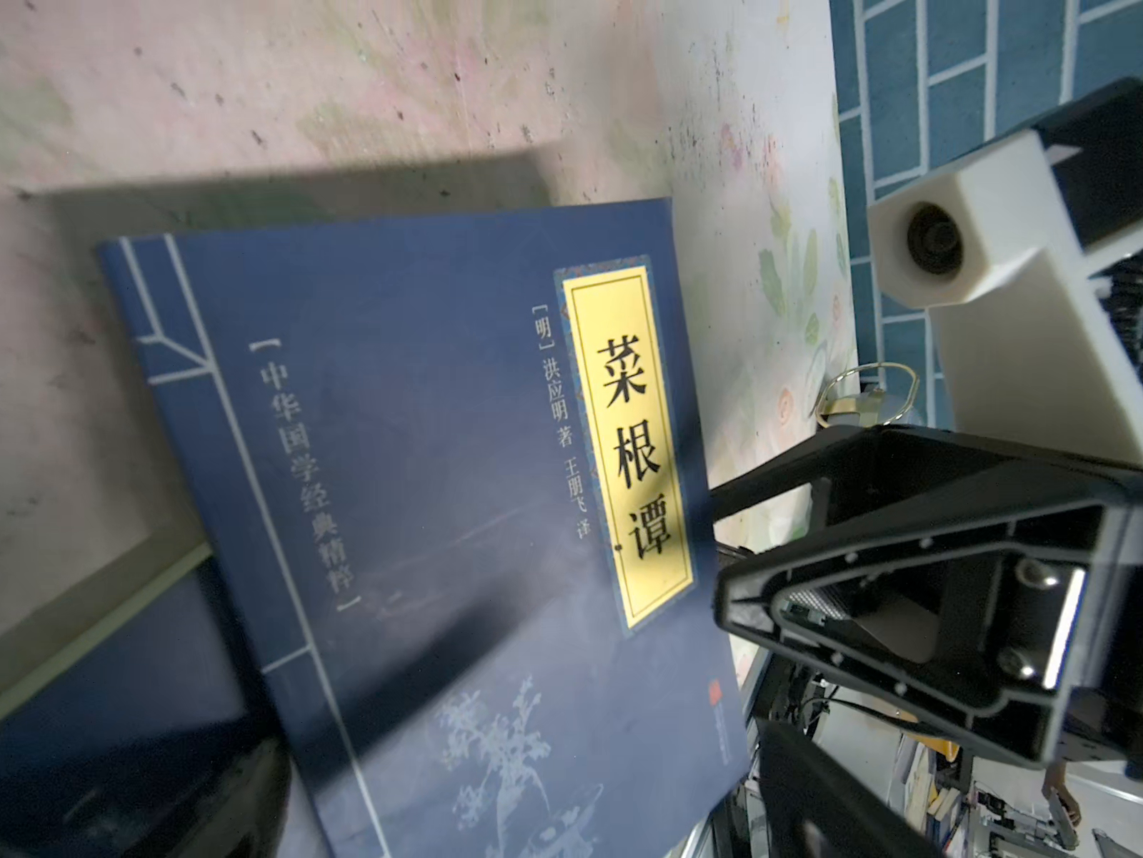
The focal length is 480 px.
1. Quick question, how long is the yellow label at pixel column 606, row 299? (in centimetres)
Approximately 8.8 cm.
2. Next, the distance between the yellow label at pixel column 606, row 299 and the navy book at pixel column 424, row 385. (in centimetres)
Approximately 5.6 cm.
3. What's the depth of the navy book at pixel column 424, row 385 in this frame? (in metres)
Approximately 0.098 m.
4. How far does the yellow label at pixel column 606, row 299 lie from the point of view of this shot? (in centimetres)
Approximately 12.5 cm.
